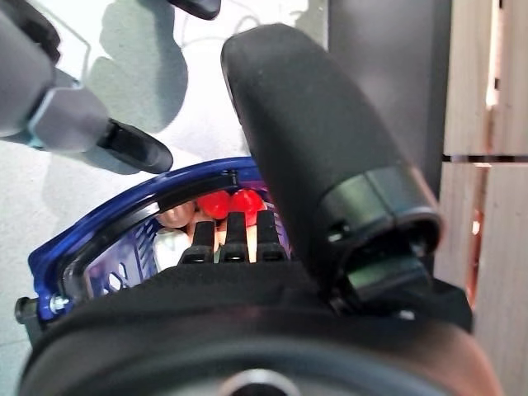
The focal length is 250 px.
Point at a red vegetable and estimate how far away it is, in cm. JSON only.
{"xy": [213, 204], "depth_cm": 44.4}
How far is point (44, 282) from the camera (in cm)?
17.4
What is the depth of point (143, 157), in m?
0.46
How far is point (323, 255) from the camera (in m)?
0.06
